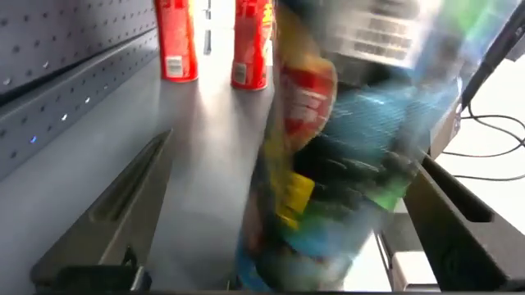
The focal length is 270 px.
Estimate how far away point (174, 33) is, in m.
0.444
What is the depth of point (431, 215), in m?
0.091
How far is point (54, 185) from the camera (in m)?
0.262
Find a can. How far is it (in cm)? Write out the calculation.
Position in the image: (179, 70)
Endpoints: (159, 42), (193, 39)
Size in pixels = √((193 - 159)² + (42 - 39)²) = 34 px
Physical size ≈ 5.6 cm
Distance from the camera = focal length × physical size / size in pixels = 270 × 5.6 / 34 = 44.5 cm
